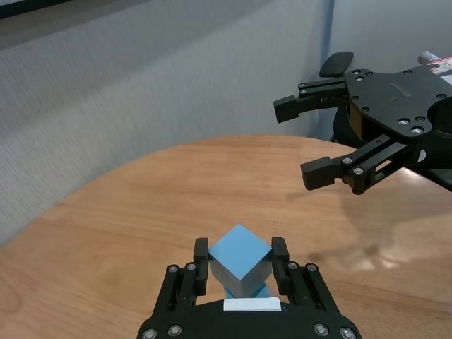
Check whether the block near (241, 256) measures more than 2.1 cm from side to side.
Yes
